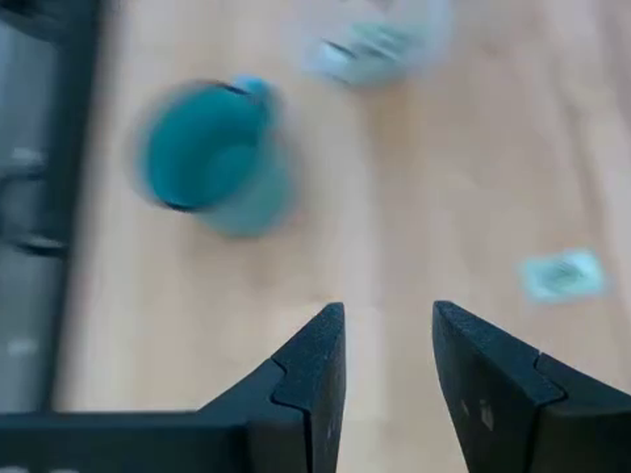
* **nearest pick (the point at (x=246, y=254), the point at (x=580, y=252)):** the point at (x=580, y=252)
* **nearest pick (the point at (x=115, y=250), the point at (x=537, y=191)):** the point at (x=537, y=191)
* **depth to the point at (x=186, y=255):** 428 mm
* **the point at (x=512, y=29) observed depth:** 420 mm
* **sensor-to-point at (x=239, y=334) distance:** 389 mm
